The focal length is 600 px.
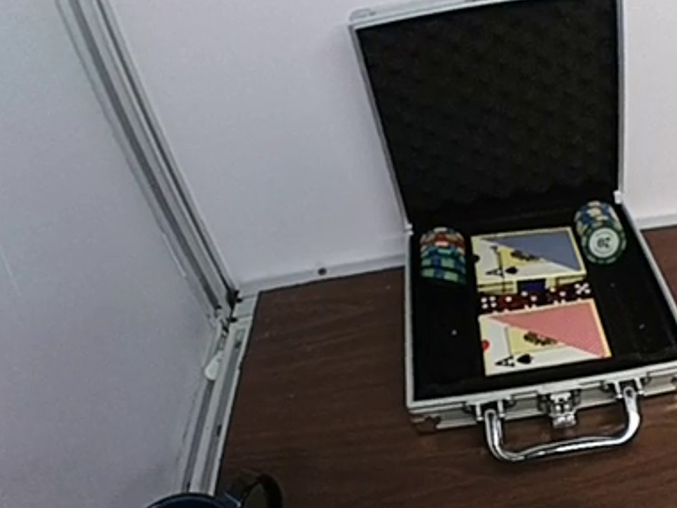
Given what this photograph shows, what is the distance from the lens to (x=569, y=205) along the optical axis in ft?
1.696

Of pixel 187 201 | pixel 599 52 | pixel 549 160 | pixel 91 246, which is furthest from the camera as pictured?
pixel 187 201

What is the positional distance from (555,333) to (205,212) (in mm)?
362

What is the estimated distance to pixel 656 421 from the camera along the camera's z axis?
0.354 m

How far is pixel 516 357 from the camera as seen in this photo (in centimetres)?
40.6

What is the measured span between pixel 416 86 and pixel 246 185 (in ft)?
0.662

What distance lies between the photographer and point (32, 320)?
0.380 metres

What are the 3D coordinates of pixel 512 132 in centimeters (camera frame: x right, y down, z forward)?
(14.3, -10.4, 47.9)

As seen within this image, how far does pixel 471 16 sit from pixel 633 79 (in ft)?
0.540

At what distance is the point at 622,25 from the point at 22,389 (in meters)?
0.498

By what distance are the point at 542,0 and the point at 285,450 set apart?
385 millimetres

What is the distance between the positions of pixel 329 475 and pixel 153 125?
1.152ft

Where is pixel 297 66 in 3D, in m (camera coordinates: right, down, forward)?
(-0.038, -0.160, 0.499)

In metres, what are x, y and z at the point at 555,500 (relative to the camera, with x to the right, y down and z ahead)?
(0.134, 0.155, 0.336)

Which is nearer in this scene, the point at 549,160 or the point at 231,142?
the point at 549,160

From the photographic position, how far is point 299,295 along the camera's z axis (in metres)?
0.580

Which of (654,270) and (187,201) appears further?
(187,201)

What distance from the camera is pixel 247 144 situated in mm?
550

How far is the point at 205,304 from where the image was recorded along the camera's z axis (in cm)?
63.0

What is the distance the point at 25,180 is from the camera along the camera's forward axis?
394mm

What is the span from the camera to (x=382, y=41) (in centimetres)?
43.2

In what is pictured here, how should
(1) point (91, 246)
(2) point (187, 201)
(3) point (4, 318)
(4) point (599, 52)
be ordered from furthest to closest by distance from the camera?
(2) point (187, 201) > (1) point (91, 246) > (4) point (599, 52) > (3) point (4, 318)

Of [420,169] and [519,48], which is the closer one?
[519,48]
